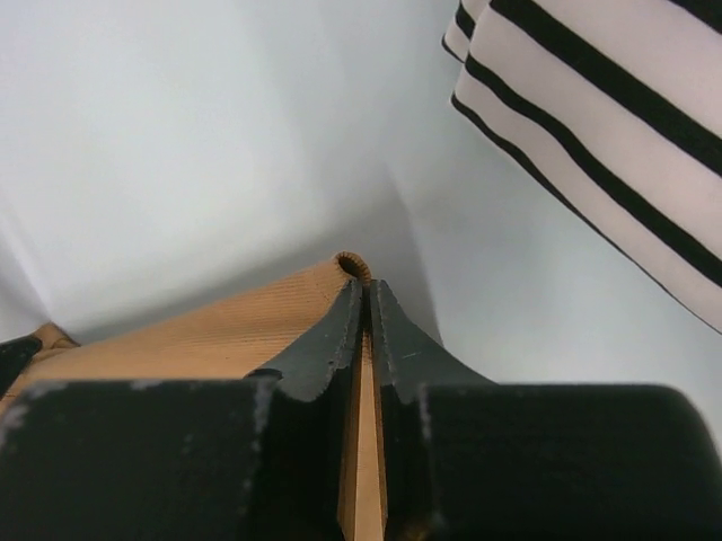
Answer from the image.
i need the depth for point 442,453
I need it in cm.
3cm
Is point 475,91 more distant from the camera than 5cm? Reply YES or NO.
YES
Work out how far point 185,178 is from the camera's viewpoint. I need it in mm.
213mm
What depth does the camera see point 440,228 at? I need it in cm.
16cm
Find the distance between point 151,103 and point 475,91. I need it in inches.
6in
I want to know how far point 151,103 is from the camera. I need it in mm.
208mm
